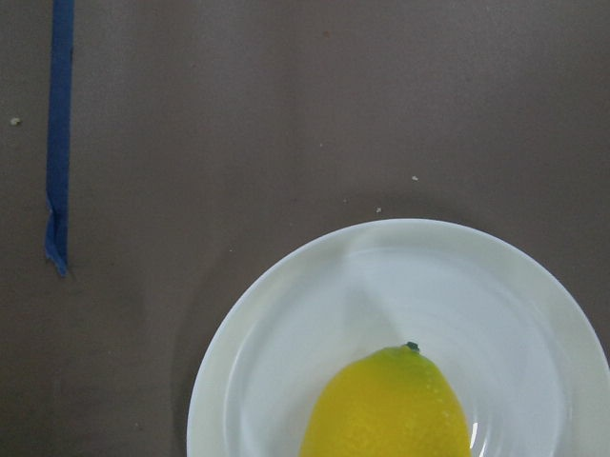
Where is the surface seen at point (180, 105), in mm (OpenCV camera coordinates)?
(-57, -57, 202)

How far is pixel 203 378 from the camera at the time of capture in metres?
0.182

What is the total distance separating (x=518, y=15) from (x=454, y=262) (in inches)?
4.76

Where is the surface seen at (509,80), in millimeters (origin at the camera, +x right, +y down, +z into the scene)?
(96, -71, 208)

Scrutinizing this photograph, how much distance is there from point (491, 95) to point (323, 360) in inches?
5.73

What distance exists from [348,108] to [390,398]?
12.6 cm

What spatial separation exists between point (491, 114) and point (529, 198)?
0.043 meters

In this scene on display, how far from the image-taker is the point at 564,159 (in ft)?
0.687

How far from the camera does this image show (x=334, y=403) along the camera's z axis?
16.4 cm

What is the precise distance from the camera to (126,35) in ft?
0.658

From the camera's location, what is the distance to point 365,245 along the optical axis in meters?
0.194

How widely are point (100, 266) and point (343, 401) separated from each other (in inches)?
4.82

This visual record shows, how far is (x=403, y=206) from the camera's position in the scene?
206 millimetres

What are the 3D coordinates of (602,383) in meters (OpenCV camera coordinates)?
(0.132, 0.068, 0.196)

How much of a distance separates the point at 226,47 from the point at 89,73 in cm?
6.3

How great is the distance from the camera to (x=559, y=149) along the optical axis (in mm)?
209

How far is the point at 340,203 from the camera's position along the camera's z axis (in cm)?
20.5

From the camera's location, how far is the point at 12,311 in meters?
0.199
